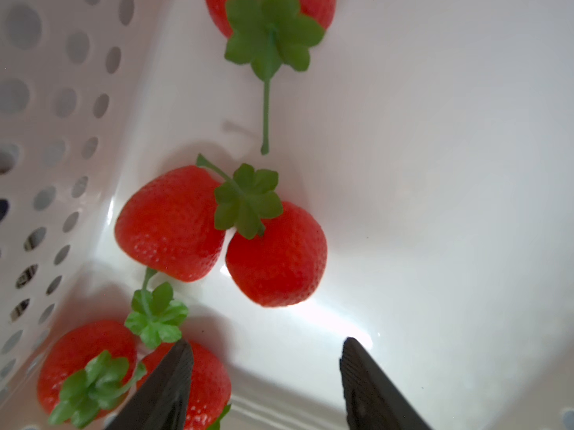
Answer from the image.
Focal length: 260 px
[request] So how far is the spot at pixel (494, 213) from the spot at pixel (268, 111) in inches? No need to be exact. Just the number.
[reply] 4
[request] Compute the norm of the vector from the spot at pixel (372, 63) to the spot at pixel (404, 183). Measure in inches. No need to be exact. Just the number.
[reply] 2
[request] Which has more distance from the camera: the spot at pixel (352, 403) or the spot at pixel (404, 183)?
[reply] spot at pixel (404, 183)
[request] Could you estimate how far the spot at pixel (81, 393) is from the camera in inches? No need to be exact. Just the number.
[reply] 4
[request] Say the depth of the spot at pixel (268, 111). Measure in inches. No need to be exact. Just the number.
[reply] 4
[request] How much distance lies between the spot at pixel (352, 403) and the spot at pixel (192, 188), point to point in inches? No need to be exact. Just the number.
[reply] 3
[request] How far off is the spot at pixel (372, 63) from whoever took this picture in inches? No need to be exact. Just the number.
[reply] 4
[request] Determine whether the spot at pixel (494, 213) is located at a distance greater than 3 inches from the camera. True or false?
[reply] true
